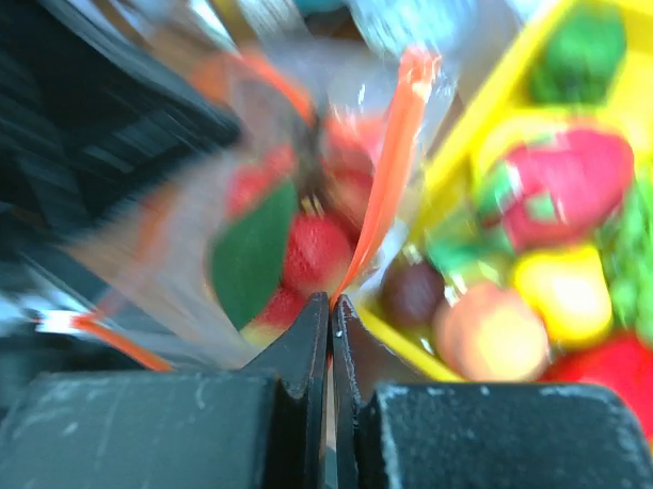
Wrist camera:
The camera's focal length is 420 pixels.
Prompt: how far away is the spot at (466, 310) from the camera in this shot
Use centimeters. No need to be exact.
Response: about 31 cm

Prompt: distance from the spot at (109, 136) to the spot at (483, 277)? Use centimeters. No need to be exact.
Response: about 30 cm

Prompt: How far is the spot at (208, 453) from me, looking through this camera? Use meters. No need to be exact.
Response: about 0.03 m

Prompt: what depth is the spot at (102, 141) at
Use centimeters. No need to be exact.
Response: about 13 cm

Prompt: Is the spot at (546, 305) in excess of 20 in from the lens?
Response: no

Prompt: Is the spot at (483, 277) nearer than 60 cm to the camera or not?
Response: yes

